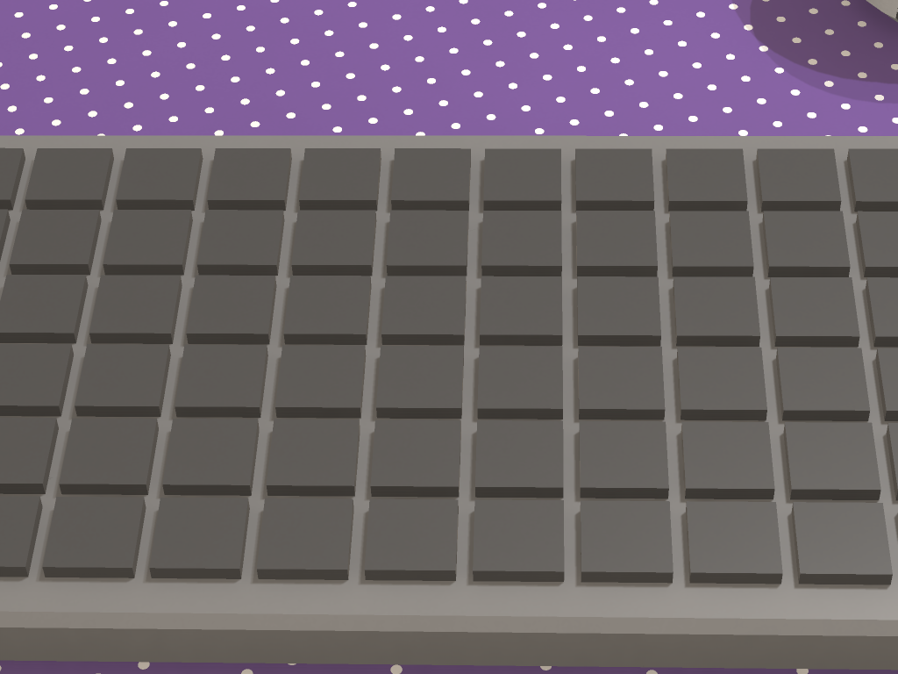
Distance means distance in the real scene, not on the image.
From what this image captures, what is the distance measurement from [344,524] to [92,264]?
89mm

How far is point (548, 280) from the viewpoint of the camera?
1.402 feet

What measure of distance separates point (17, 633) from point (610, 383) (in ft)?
0.388

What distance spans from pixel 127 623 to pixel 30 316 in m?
0.076

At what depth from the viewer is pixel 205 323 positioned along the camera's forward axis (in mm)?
422

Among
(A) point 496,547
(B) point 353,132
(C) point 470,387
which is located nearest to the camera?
(A) point 496,547

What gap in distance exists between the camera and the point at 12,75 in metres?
0.502

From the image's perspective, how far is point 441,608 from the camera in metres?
0.377

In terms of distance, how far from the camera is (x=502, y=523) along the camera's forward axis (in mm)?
386

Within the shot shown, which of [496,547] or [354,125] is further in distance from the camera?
[354,125]

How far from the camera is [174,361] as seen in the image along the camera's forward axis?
1.375 ft

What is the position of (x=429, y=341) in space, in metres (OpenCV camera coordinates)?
(-0.004, 0.001, 0.419)

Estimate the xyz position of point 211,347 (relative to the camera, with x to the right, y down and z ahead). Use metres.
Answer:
(-0.046, 0.002, 0.417)

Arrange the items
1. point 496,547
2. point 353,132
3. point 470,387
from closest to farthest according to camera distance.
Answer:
1. point 496,547
2. point 470,387
3. point 353,132

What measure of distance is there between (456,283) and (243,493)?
64 millimetres

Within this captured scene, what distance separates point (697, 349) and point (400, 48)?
0.129 m

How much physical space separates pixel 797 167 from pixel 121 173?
0.462 feet

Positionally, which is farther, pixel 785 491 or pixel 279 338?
pixel 279 338

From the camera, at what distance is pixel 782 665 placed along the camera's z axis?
380 mm

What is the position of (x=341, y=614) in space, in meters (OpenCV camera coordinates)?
(-0.019, 0.048, 0.376)

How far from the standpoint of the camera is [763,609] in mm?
375

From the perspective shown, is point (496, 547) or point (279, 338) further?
point (279, 338)

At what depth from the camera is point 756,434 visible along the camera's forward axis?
0.398 m
